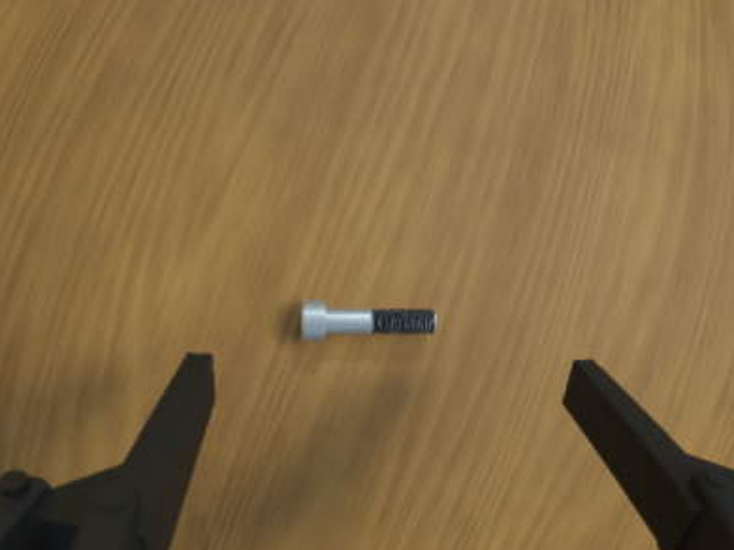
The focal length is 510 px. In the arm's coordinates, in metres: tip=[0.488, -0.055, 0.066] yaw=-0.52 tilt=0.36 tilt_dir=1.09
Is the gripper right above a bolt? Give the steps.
Bolt: pixel (362, 321)
Spot straight below the gripper: (376, 356)
Gap right in the picture ~ -0.006 m
Gap up in the picture ~ 0.010 m
Picture right, in the arm's axes = (cos(yaw), sin(yaw)) = (cos(-0.52), sin(-0.52)) = (0.868, -0.497)
Picture up, in the arm's axes = (-sin(yaw), cos(yaw)) = (0.497, 0.868)
Move = gap right * picture right + gap up * picture up = -0.006 * (0.868, -0.497) + 0.010 * (0.497, 0.868) = (0.000, 0.012) m
Target = tip + move = (0.488, -0.055) + (0.000, 0.012) = (0.488, -0.043) m
Distance to move = sqrt(0.000**2 + 0.012**2) = 0.012 m
Lined up (within 0.02 m)? 0.012 < 0.02, so yes
